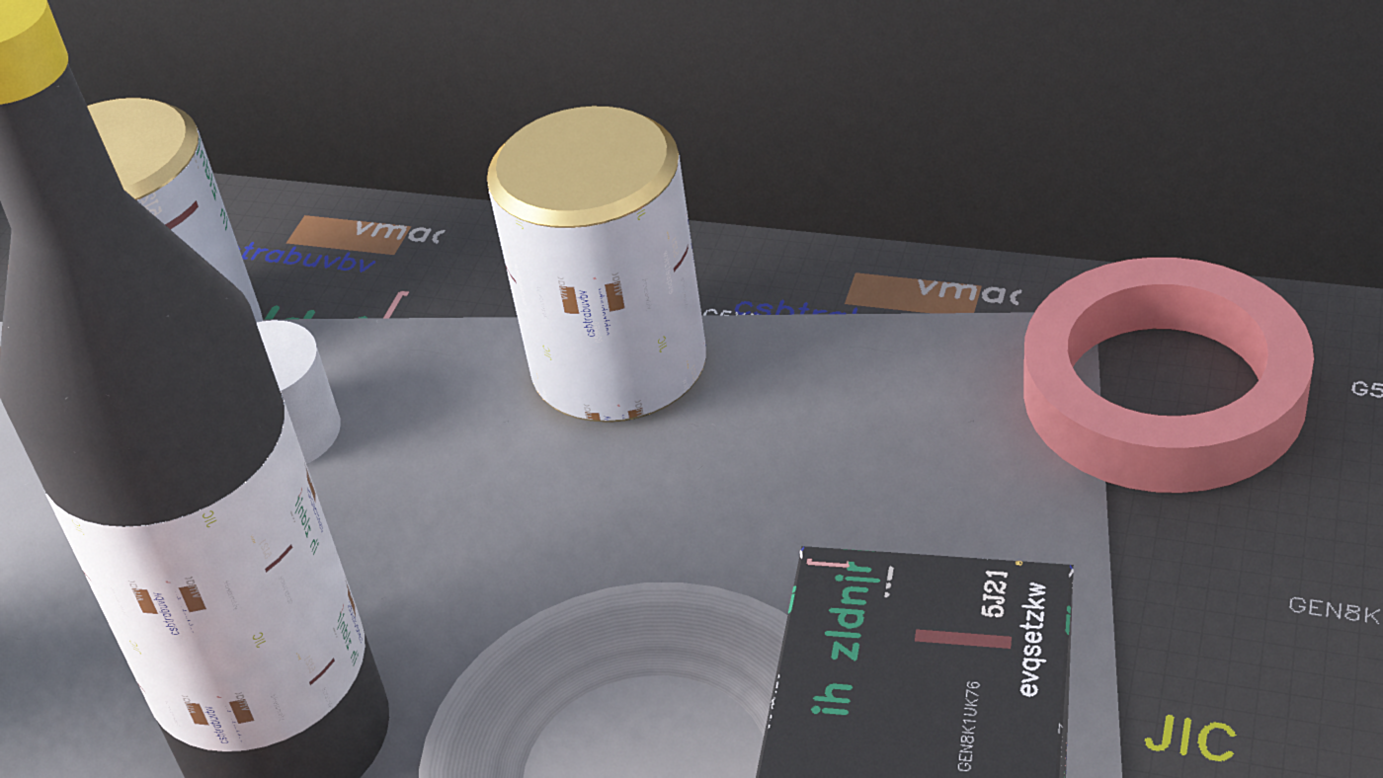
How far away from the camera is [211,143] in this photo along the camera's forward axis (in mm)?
1330

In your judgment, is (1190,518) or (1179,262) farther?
(1179,262)

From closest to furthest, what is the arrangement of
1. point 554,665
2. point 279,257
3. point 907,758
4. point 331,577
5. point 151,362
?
1. point 907,758
2. point 151,362
3. point 331,577
4. point 554,665
5. point 279,257

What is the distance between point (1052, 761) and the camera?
0.425 meters

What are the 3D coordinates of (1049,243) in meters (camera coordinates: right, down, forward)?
(0.216, -0.088, 1.183)

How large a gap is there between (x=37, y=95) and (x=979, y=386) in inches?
16.26

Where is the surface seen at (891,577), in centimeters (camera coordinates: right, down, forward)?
(4.8, 4.5, 46.8)

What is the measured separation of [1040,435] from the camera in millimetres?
768

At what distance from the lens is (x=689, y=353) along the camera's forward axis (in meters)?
0.794

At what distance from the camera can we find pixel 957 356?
0.807 metres

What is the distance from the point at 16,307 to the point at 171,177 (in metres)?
0.241

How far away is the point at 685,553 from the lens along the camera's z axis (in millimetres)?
745

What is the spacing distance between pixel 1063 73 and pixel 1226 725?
0.523 metres

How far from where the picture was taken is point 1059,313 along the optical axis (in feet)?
2.570

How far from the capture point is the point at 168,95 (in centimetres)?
131.0

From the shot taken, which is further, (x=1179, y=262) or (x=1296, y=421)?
(x=1179, y=262)

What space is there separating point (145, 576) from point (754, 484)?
0.853 ft

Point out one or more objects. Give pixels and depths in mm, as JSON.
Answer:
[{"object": "can", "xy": [600, 262], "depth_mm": 738}]
